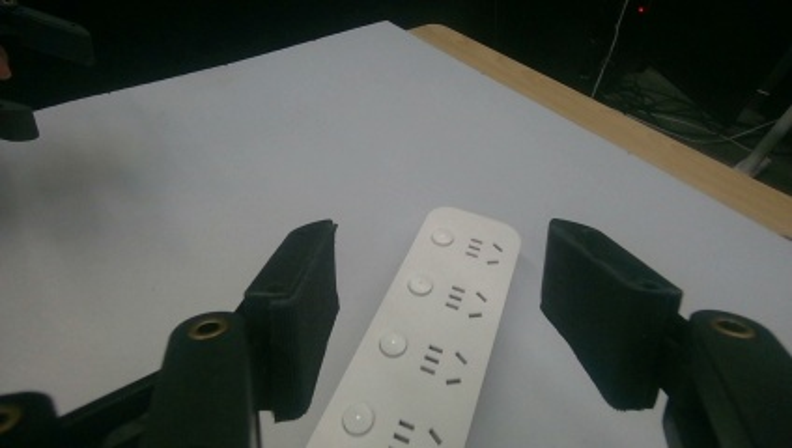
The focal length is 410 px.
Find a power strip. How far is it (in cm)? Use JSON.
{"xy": [402, 404], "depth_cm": 20.0}
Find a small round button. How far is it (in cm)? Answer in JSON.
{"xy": [359, 415], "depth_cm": 19.5}
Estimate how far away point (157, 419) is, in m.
0.050
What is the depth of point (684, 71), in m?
1.621
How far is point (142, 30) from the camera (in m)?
0.483
